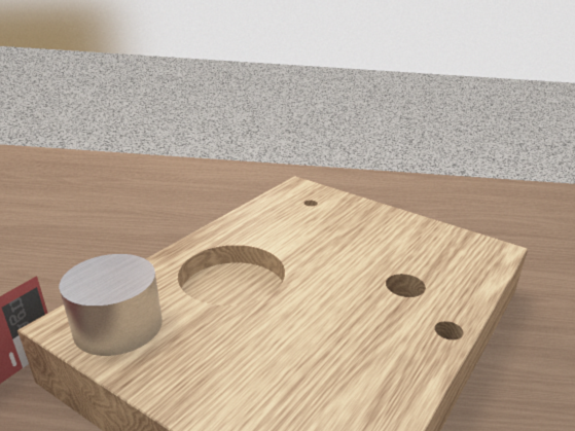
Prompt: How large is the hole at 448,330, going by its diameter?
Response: 1.3 cm

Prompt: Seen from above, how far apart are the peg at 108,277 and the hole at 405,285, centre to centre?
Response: 13.8 cm

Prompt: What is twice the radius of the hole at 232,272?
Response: 5.5 cm

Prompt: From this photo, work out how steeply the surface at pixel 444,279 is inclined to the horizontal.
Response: 0°

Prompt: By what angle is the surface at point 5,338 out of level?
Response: 90°

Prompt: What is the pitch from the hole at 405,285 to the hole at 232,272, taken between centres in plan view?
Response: 9.0 cm

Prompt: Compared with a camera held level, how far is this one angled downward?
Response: 28°

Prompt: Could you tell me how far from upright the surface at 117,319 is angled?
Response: 0°

